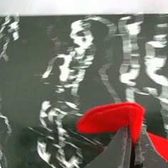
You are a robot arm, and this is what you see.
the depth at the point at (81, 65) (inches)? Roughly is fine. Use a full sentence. The point at (81, 65) sits 16 inches from the camera.
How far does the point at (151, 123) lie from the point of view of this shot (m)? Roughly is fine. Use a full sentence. Seen from the camera, the point at (151, 123) lies at a depth of 0.37 metres.
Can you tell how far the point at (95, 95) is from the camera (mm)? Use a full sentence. The point at (95, 95) appears at a camera distance of 386 millimetres.
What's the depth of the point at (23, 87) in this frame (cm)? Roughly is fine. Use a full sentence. The estimated depth of the point at (23, 87) from the camera is 39 centimetres.
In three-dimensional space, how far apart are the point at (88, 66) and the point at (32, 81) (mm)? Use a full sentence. The direct distance between the point at (88, 66) and the point at (32, 81) works out to 77 millimetres.
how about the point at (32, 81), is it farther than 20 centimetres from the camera Yes
